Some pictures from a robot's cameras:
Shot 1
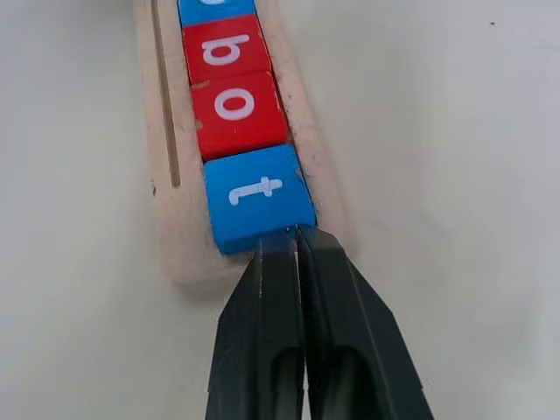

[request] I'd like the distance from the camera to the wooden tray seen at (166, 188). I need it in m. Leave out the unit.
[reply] 0.118
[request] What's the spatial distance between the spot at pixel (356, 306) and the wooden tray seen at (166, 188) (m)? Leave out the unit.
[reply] 0.079
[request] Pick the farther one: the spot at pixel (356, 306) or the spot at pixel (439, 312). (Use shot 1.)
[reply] spot at pixel (439, 312)
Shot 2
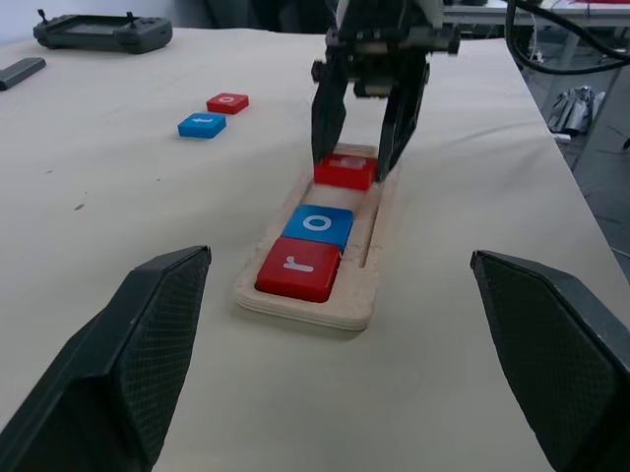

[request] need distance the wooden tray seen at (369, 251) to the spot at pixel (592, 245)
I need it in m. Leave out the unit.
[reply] 0.124
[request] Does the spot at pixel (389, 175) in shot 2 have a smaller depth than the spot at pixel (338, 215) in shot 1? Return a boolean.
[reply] False
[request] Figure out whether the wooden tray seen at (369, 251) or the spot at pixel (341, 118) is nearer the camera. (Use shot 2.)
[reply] wooden tray seen at (369, 251)
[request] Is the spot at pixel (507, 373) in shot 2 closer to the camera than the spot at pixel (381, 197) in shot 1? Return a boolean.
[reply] True
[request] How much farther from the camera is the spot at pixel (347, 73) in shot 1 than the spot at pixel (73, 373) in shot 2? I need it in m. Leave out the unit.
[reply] 0.095
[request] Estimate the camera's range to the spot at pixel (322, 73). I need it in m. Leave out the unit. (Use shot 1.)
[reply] 0.150
